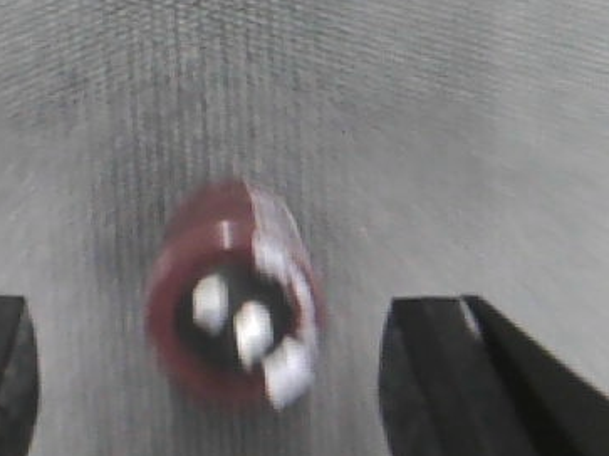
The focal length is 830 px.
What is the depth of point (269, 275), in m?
0.143
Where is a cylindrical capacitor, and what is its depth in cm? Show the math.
Pixel: (234, 304)
Edges: (148, 283), (320, 300)
Apparent size = √((320 - 148)² + (300 - 283)²) = 173 px
Physical size ≈ 3.0 cm
Distance from the camera = focal length × physical size / apparent size = 830 × 3.0 / 173 = 14.4 cm
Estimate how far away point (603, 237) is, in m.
0.181
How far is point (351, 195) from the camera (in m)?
0.181
